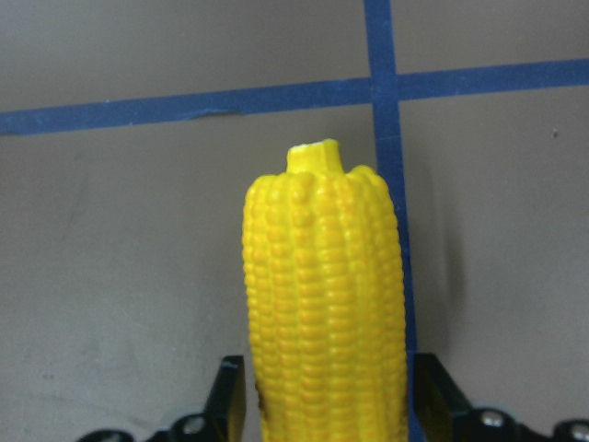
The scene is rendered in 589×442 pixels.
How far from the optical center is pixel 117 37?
6.41 inches

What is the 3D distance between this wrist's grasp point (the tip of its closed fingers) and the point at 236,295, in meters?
0.05

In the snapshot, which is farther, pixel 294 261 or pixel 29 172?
pixel 29 172

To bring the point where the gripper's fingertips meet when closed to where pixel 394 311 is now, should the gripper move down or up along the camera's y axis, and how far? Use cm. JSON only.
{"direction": "up", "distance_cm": 3.1}

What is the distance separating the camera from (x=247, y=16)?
6.32 inches

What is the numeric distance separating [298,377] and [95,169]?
111 millimetres

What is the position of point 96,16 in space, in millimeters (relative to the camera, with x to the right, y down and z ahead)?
(-76, -79, 163)

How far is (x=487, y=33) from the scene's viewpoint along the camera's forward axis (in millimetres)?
157

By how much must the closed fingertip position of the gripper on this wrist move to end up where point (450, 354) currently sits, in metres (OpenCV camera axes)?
(0.047, -0.007, 0.004)

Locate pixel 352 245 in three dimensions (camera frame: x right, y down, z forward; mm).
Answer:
(16, 6, 120)

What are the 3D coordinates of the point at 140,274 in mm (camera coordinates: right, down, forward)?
(-61, 20, 168)

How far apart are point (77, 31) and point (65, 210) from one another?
0.226 feet

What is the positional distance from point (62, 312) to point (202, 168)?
8.1 centimetres

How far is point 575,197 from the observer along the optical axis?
6.26 inches

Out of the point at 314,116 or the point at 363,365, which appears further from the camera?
the point at 314,116

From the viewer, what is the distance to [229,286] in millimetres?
167

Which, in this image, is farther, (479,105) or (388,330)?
(479,105)

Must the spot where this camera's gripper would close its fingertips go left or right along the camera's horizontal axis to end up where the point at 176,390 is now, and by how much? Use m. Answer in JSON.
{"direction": "left", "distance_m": 0.060}

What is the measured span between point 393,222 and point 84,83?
128mm

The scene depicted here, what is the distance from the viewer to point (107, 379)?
0.560ft

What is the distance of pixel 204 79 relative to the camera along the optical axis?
0.16m

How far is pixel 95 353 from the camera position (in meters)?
0.17

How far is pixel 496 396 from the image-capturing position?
16.4 centimetres

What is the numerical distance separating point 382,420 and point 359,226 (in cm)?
5.8

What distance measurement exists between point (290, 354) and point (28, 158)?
0.13 m
